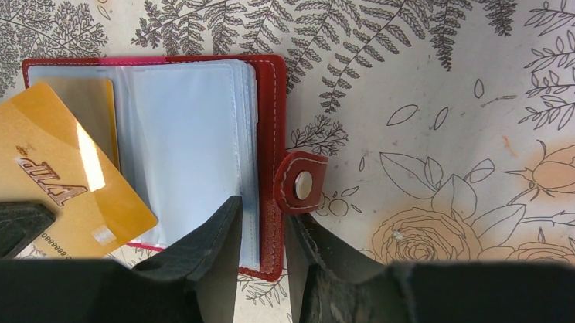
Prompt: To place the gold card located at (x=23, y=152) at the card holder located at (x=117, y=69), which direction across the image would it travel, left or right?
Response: Right.

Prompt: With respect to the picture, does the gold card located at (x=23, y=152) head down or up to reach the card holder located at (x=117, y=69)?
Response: Up.

